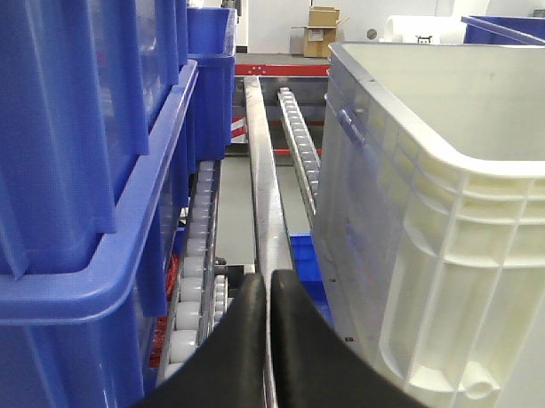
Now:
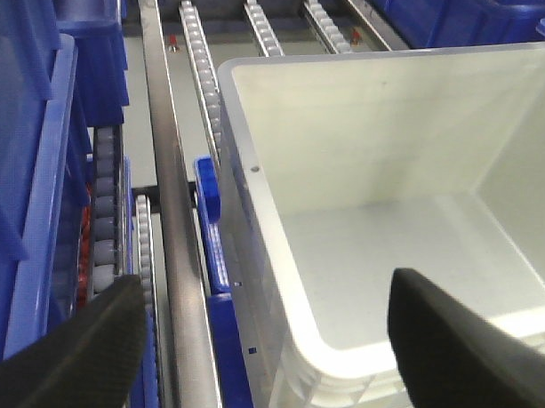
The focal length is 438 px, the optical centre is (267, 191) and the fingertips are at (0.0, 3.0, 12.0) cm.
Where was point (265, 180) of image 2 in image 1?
[381, 85]
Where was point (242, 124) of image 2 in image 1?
[355, 64]
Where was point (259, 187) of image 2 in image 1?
[376, 88]
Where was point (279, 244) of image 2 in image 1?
[402, 110]
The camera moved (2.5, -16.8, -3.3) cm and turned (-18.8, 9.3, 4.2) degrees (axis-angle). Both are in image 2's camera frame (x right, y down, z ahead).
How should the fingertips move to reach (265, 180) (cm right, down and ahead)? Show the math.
Same point in image 1: (381, 85)
Lens distortion: small
With the camera's turn undone = (381, 85) rotated by (18.8, -9.3, -4.2) degrees = (304, -88)
Parallax in y = -88 - 180 = -268 px
Pixels from centre = -88 - 191 = -279 px
Depth = (focal length × move down - pixels from centre × move ahead) / parallax = (438 × (-16.8) - (-279) × (-3.3)) / (-268) = (-7358.4 - 920.7) / (-268) = -8279.1 / (-268) = 30.9 cm
Right of the camera = (x - centre x) × depth / focal length = (265 - 267) × 30.9 / 438 = -0.1 cm
Down from the camera = (y - centre y) × depth / focal length = (180 - 191) × 30.9 / 438 = -0.8 cm
From the fingertips = (right, down, depth) - fingertips = (-0.1, -0.8, 30.9) - (0.0, 3.0, 12.0) = (-0.1, -3.8, 18.9) cm
Between the fingers? no
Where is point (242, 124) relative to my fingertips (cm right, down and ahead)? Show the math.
Same point in image 1: (355, 64)
Lens distortion: small
With the camera's turn undone = (355, 64) rotated by (18.8, -9.3, -4.2) degrees = (274, -116)
Parallax in y = -116 - 124 = -240 px
Pixels from centre = -116 - 191 = -307 px
Depth = (focal length × move down - pixels from centre × move ahead) / parallax = (438 × (-16.8) - (-307) × (-3.3)) / (-240) = (-7358.4 - 1013.1) / (-240) = -8371.5 / (-240) = 34.9 cm
Right of the camera = (x - centre x) × depth / focal length = (242 - 267) × 34.9 / 438 = -2.0 cm
Down from the camera = (y - centre y) × depth / focal length = (124 - 191) × 34.9 / 438 = -5.3 cm
From the fingertips = (right, down, depth) - fingertips = (-2.0, -5.3, 34.9) - (0.0, 3.0, 12.0) = (-2.0, -8.3, 22.9) cm
Between the fingers? no
